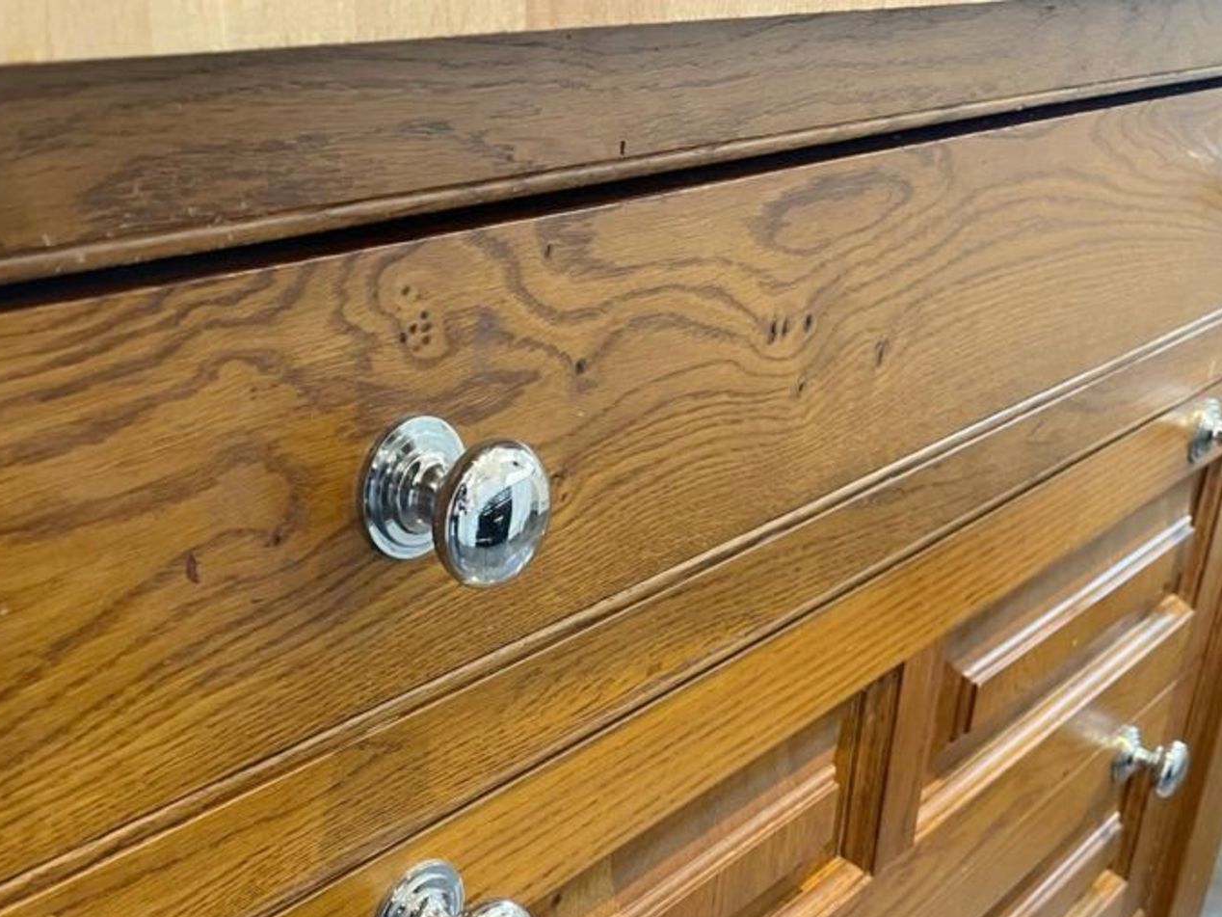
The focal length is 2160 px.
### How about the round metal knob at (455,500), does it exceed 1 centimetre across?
yes

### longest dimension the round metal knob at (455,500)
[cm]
5.0

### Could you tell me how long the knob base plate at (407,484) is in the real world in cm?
3.9

